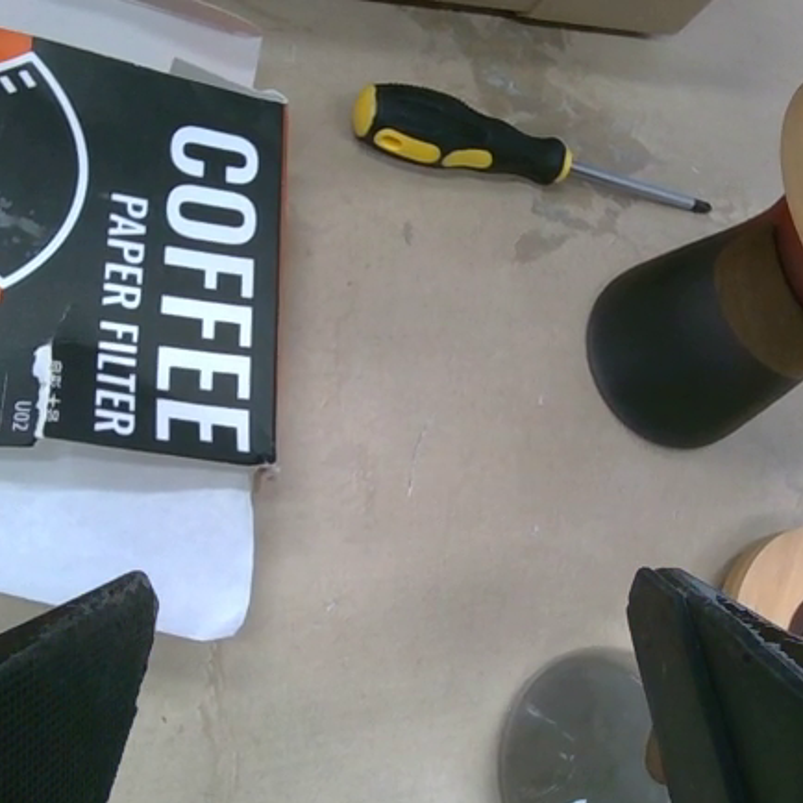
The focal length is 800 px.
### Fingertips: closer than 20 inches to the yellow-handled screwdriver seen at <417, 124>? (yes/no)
Yes

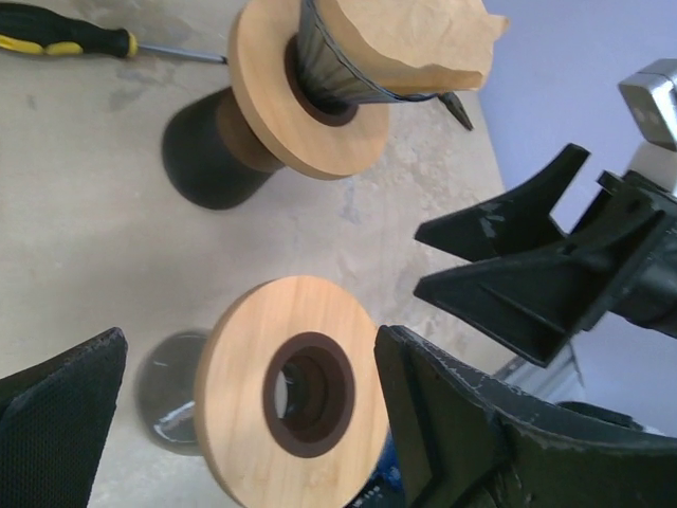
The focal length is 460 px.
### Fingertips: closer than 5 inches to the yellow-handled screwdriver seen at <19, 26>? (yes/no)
No

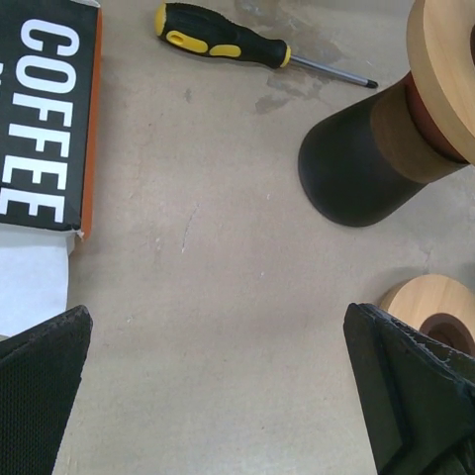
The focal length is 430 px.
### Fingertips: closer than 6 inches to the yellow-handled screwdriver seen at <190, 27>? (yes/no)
No

